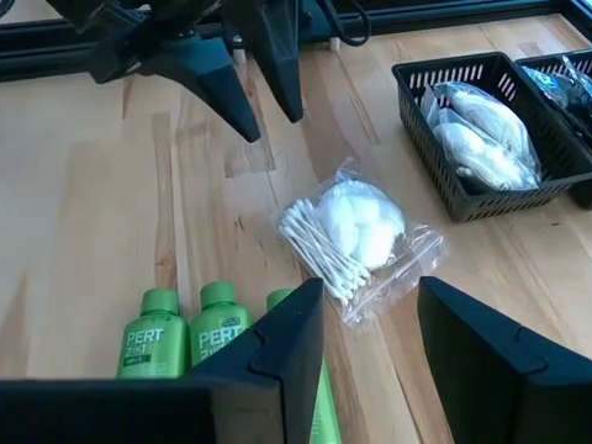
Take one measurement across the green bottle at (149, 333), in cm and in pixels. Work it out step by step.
Real span ≈ 3.6 cm
Opposite edges: (123, 333), (186, 333)
Span in the image = 186 - 123 = 63 px
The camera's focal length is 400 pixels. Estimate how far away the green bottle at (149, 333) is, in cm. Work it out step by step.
Distance = focal length * real span / span in the image = 400 * 3.6 / 63 = 22.9 cm
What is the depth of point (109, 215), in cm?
31.6
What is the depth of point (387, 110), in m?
0.40
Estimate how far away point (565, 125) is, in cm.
31.2
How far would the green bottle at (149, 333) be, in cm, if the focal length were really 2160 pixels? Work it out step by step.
Distance = focal length * real span / span in the image = 2160 * 3.6 / 63 = 123.4 cm
